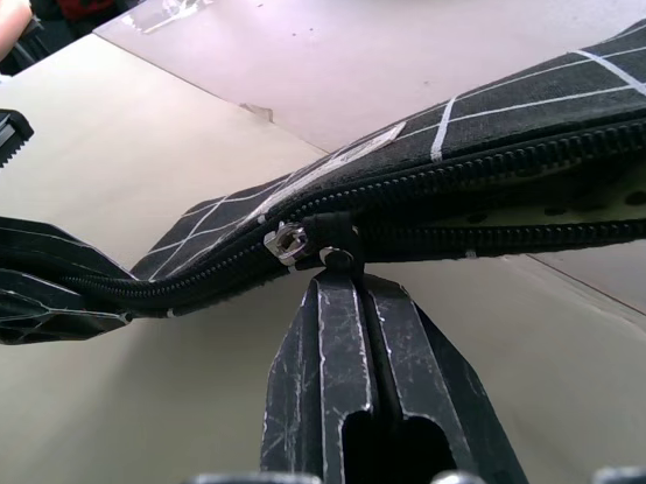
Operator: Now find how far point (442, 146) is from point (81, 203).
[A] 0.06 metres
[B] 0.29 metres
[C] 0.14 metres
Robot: [B] 0.29 metres
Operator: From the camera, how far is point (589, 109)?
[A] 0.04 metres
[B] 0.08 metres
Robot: [B] 0.08 metres
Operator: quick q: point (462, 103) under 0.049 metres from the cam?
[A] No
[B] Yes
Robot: [A] No
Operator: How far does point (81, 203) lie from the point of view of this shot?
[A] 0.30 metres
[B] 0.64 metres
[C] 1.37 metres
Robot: [A] 0.30 metres
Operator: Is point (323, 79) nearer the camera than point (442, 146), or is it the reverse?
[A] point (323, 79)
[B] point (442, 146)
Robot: [B] point (442, 146)
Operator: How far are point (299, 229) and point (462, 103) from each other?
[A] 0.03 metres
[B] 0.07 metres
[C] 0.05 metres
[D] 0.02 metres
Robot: [C] 0.05 metres
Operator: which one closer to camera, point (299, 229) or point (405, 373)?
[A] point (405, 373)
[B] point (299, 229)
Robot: [A] point (405, 373)
